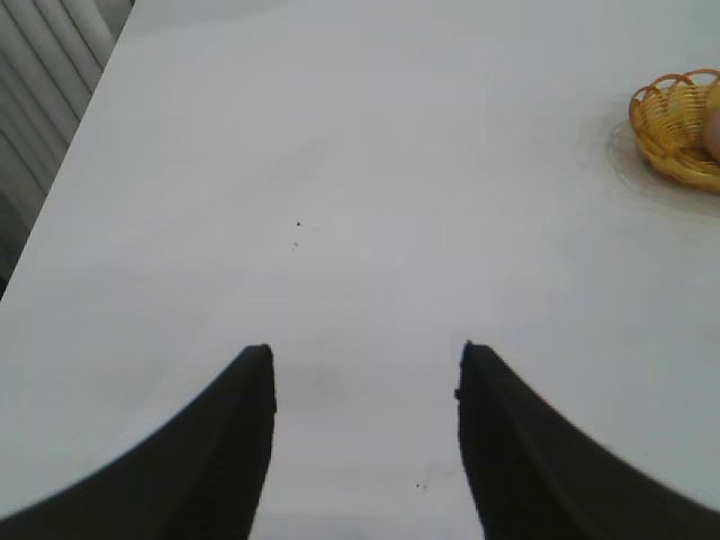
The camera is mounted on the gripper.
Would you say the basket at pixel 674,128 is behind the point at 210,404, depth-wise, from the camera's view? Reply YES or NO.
YES
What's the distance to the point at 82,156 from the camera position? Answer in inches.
19.4 in, roughly.
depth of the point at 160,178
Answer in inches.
That's 18.5 in.
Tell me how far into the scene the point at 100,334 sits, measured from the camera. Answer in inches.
I'd say 15.3 in.
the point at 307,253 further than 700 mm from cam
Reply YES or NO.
NO
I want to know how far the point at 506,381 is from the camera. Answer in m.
It's about 0.102 m away.
